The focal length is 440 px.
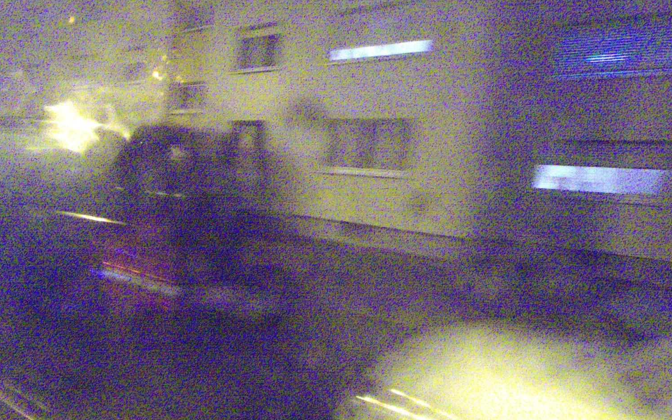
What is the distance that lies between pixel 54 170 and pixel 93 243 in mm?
1072

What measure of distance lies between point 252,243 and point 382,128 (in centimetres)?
912

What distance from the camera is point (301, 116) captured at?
12.2 m

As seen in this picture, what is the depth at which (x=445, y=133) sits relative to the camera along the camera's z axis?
10110 millimetres

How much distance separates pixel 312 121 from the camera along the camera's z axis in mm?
11953

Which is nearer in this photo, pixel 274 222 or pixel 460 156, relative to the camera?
pixel 274 222

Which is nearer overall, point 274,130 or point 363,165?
point 363,165

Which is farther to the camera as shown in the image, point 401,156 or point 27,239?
point 401,156

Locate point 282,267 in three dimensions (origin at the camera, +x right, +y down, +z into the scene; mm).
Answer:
(-418, 431, 3385)

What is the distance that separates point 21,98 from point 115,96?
8346mm

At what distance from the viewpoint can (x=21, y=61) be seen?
2118 cm

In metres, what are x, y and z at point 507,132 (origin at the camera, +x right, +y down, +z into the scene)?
(4.44, -1.94, 11.92)

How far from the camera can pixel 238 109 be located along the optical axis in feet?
43.9

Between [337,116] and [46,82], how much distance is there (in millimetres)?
16156

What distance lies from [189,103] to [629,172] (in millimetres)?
13836

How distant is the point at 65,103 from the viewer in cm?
1878

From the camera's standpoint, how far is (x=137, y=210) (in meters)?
2.29

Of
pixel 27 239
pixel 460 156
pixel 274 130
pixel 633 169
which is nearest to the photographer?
pixel 27 239

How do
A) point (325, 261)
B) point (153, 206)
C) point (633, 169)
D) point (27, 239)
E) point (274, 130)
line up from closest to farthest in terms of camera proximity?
point (153, 206)
point (27, 239)
point (325, 261)
point (633, 169)
point (274, 130)

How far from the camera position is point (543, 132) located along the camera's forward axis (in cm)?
1147

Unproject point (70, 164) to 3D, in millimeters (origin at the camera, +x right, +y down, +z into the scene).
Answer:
(-1687, -277, 2685)

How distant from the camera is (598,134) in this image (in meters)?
10.9

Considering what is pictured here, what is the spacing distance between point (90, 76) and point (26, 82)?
19.7 feet
